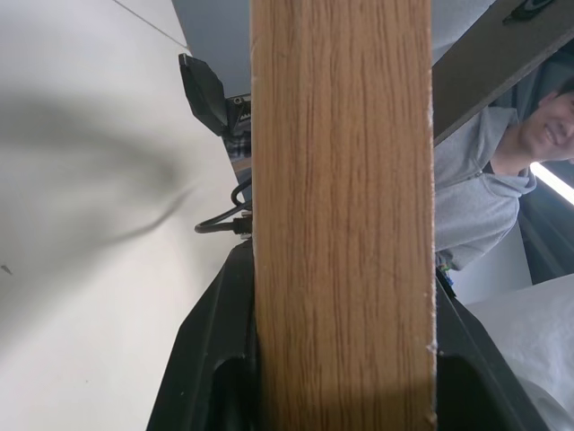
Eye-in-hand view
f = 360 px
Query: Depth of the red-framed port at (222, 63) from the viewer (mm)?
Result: I don't see the red-framed port anywhere in the frame.
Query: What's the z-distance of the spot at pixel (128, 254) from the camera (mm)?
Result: 292 mm from the camera.
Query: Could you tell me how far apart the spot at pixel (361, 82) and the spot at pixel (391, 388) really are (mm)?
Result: It comes to 51 mm.
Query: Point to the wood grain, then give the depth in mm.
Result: (340, 215), 59 mm
